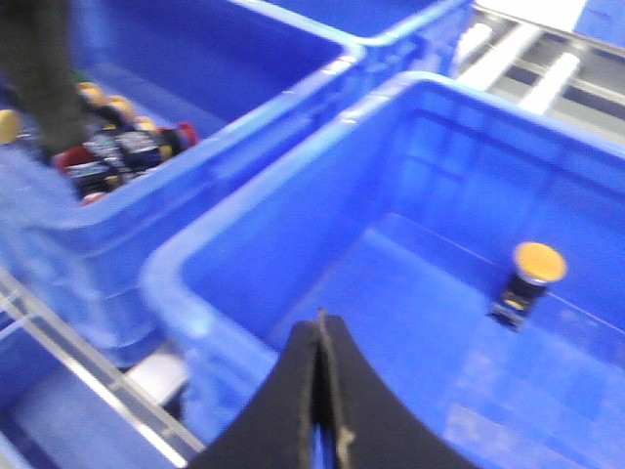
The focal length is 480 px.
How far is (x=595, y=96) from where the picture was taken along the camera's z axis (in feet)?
3.07

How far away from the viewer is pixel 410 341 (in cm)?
41.9

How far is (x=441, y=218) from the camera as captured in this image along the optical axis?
1.620 ft

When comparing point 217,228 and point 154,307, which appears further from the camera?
point 217,228

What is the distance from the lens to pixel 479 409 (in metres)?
0.38

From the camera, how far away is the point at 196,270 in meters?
0.27

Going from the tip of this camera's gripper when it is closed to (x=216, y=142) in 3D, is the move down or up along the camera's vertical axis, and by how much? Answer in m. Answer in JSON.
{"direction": "up", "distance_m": 0.087}

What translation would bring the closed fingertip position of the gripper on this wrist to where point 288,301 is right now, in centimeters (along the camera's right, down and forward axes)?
(-2.1, 3.5, 29.5)

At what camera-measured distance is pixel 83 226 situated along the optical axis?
0.863 ft

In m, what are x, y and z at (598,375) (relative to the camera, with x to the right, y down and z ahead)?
(0.244, 0.129, 0.410)

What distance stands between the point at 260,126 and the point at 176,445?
0.757ft

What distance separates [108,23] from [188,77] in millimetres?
150

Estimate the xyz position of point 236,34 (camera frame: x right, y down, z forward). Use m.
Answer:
(-0.079, -0.205, 0.527)

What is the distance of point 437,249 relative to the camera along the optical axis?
0.49 m

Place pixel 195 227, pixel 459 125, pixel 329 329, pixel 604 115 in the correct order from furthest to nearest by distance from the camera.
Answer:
1. pixel 604 115
2. pixel 459 125
3. pixel 195 227
4. pixel 329 329

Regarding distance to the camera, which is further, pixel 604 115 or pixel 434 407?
pixel 604 115

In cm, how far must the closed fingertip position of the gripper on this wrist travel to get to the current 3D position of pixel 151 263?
15.2

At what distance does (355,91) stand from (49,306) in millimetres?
329

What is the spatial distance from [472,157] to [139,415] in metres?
0.34

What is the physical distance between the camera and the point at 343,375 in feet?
0.28

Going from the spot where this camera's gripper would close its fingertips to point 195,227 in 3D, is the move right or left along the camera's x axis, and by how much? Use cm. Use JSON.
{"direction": "left", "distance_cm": 6.6}

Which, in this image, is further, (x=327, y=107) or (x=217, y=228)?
(x=327, y=107)

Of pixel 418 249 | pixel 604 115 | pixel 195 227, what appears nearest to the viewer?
pixel 195 227

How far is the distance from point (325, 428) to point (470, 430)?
0.32 meters

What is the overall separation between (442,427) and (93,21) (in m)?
0.65

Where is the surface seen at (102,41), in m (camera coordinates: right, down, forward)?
(-0.289, -0.253, 0.676)

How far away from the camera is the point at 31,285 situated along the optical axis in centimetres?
37.8
